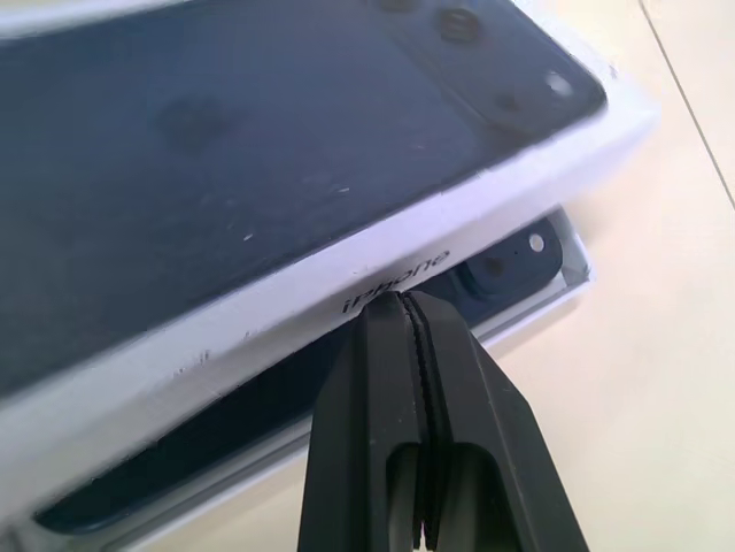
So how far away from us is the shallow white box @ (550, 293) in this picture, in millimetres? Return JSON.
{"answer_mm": 157}
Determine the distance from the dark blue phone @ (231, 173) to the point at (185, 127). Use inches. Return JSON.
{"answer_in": 0.6}
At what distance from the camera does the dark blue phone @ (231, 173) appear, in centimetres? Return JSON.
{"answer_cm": 8.7}
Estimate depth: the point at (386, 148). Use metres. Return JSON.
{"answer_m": 0.094}
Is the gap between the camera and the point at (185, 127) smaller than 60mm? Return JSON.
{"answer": false}
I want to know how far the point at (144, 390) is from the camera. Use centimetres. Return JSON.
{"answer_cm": 7.1}
